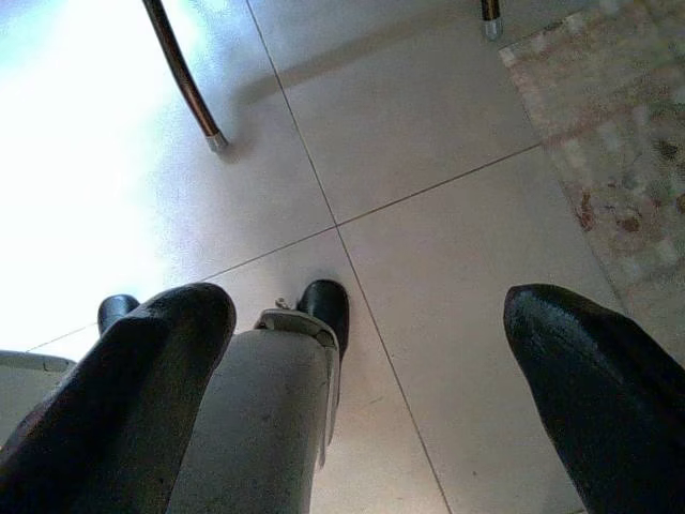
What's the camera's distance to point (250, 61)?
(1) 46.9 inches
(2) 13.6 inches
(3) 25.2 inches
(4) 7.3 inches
3
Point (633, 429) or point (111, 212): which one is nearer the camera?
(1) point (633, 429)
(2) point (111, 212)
1
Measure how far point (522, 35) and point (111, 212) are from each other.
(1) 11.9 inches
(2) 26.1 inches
2
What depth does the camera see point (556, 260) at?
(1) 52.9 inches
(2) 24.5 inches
2
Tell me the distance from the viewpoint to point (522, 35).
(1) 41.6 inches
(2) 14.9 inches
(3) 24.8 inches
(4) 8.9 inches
3
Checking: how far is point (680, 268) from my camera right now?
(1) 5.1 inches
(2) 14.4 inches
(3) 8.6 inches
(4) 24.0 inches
4
